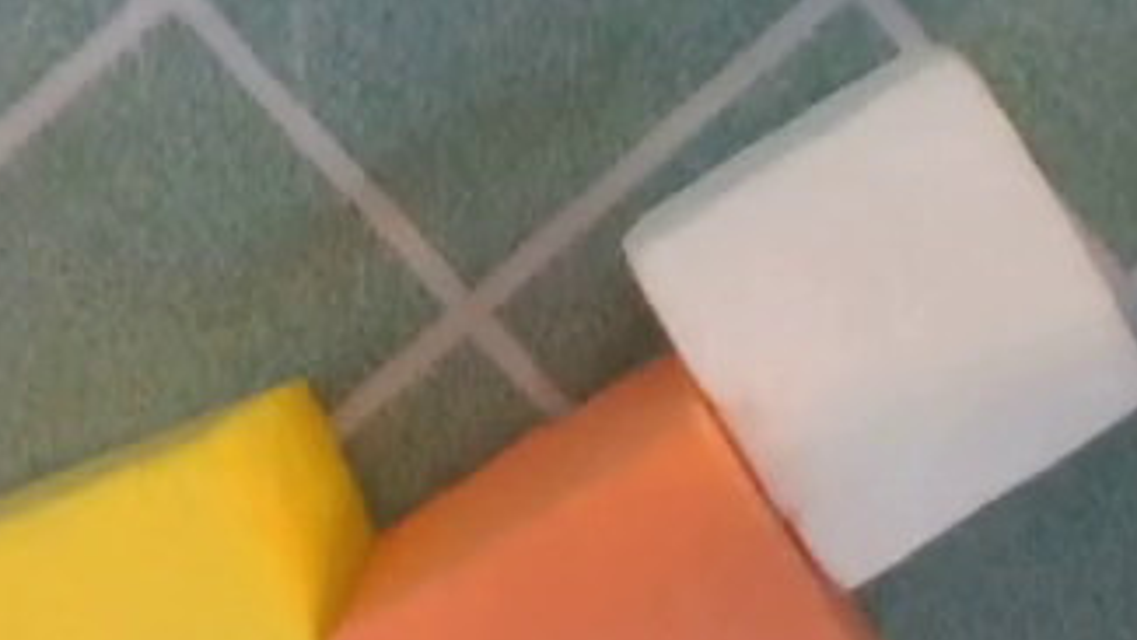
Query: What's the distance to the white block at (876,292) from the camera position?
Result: 17.1 cm
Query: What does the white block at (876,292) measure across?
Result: 3.2 cm
